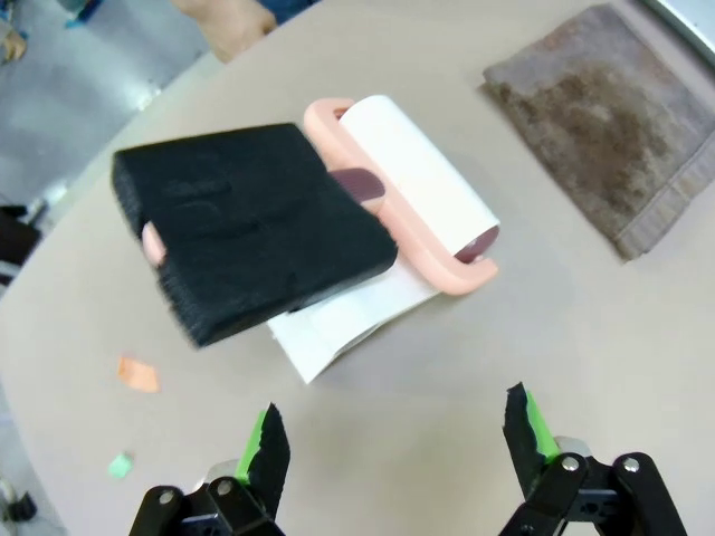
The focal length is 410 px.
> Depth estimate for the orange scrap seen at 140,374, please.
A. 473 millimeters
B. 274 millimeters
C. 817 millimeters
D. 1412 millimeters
B. 274 millimeters
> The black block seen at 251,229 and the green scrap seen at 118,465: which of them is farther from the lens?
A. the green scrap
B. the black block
A. the green scrap
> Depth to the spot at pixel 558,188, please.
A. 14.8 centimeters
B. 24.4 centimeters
B. 24.4 centimeters
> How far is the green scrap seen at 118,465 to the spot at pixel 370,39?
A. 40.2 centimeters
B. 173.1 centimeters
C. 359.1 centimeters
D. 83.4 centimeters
A. 40.2 centimeters
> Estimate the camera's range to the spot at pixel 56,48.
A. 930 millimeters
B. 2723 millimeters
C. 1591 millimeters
C. 1591 millimeters
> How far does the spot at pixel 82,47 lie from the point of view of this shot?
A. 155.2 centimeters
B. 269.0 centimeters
A. 155.2 centimeters
